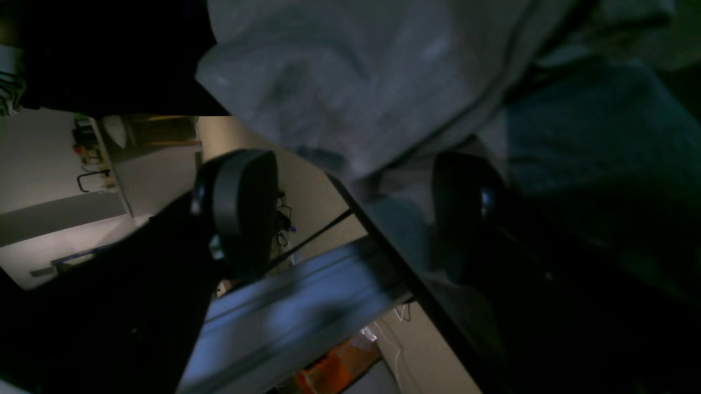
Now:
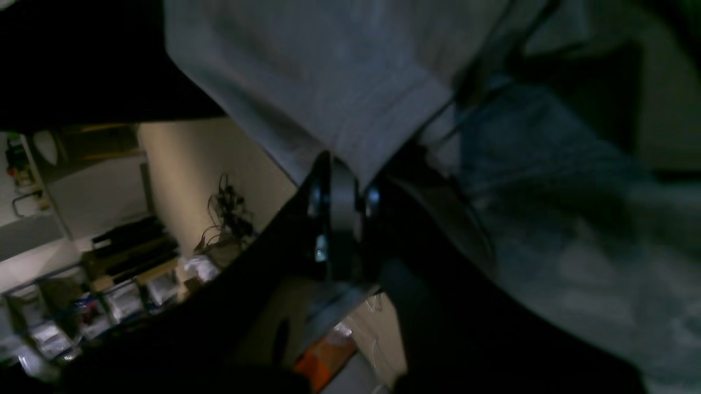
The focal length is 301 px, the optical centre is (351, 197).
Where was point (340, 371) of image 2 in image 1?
[362, 376]
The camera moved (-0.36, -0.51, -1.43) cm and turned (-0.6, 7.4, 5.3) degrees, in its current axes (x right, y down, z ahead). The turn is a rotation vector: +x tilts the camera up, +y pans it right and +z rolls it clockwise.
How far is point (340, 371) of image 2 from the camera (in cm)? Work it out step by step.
Match in image 1: (362, 376)
Lens distortion: small
With the camera's turn undone = (362, 376) rotated by (0.6, -7.4, -5.3) degrees = (339, 372)
Parallax in x = 339 - 340 = -1 px, too small to triangulate
Estimated depth ≈ 182.8 cm
